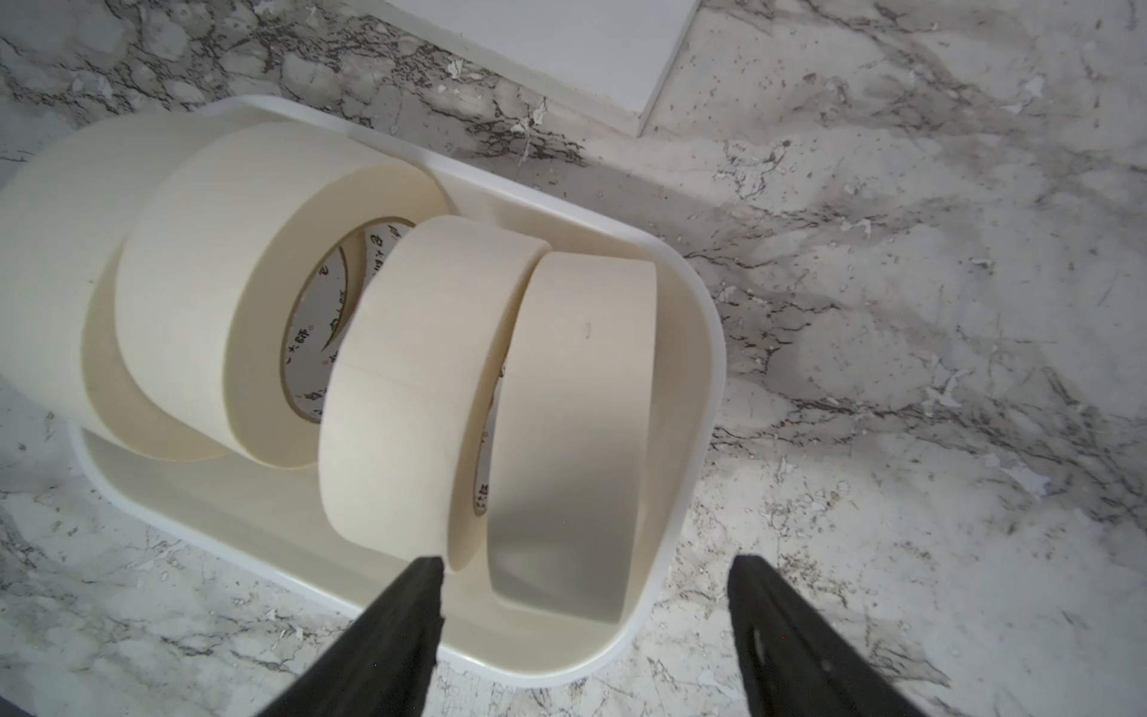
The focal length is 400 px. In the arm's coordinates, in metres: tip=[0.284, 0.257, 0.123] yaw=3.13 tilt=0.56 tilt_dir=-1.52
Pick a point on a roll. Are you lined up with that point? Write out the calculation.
Roll: pixel (567, 454)
Going straight down, the gripper lands at: (595, 571)
Offset right in the picture ≈ -0.006 m
Offset up in the picture ≈ 0.029 m
Picture right, in the arm's axes = (cos(yaw), sin(yaw)) = (cos(3.13), sin(3.13)) = (-1.000, 0.012)
Picture up, in the arm's axes = (-sin(yaw), cos(yaw)) = (-0.012, -1.000)
Move = offset right × picture right + offset up × picture up = -0.006 × (-1.000, 0.012) + 0.029 × (-0.012, -1.000) = (0.006, -0.029) m
Goal = tip + move = (0.284, 0.257) + (0.006, -0.029) = (0.290, 0.228) m
Length of the move = √(0.006² + (-0.029)²) = 0.030 m
Lined up (within 0.02 m)? 0.030 ≥ 0.02, so no
